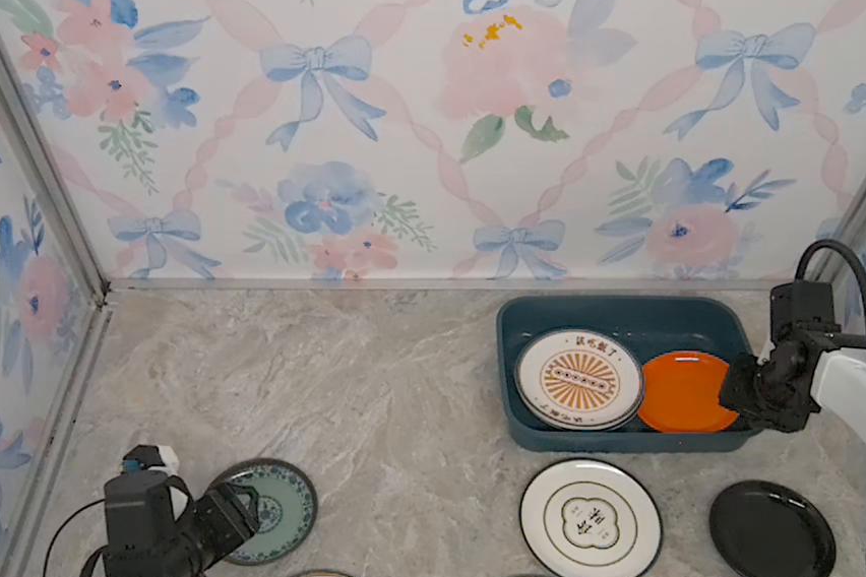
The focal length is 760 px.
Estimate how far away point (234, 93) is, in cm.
101.2
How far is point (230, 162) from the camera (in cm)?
109.1
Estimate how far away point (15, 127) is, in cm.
100.3
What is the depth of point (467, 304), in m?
1.21
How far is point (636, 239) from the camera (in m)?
1.21
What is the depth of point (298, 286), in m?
1.23
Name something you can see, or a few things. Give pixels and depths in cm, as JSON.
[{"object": "black round plate", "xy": [768, 536], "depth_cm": 94.3}]
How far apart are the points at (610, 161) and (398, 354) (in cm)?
41.7
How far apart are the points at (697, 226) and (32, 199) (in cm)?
99.4
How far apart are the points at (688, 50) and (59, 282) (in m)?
0.96
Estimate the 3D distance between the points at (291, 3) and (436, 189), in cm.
32.9
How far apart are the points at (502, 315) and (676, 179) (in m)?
0.33
